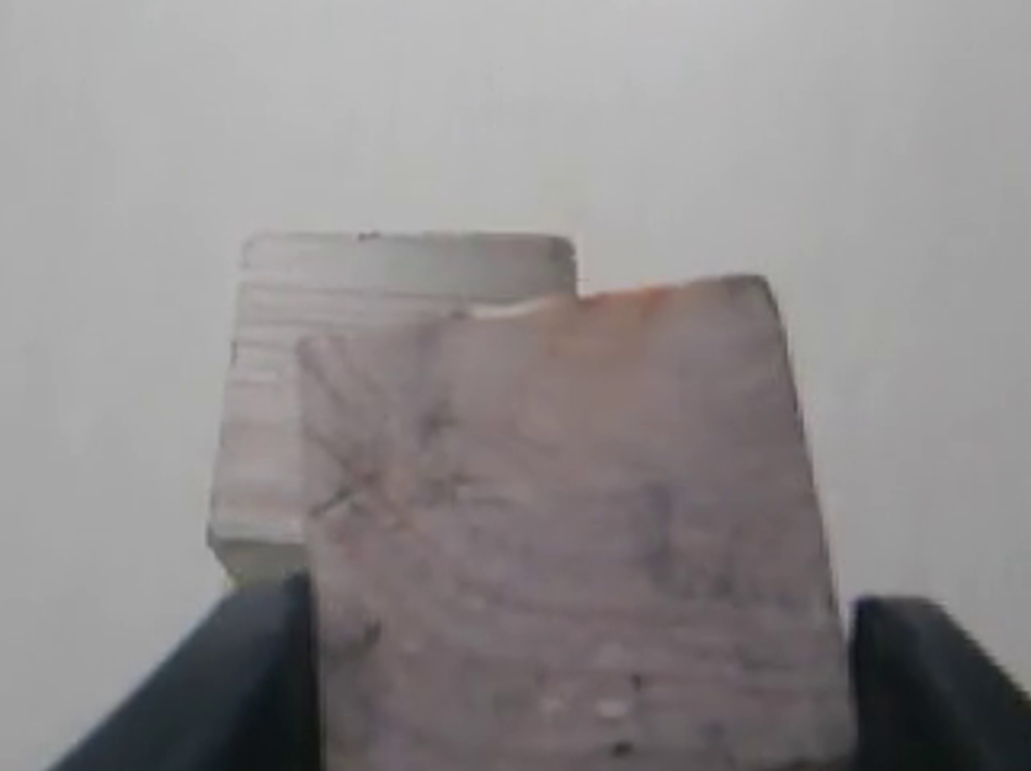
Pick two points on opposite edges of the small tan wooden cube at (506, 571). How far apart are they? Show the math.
Physical size ≈ 3.7 cm
Edges: (317, 594), (819, 535)
Apparent size = √((819 - 317)² + (594 - 535)²) = 505 px
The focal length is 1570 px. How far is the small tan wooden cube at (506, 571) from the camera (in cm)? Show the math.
Distance from the camera = focal length × physical size / apparent size = 1570 × 3.7 / 505 = 11.5 cm
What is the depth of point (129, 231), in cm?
44.8
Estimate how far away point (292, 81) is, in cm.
46.9
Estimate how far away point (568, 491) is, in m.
0.12
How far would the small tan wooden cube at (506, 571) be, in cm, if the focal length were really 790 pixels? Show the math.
Distance from the camera = focal length × physical size / apparent size = 790 × 3.7 / 505 = 5.8 cm
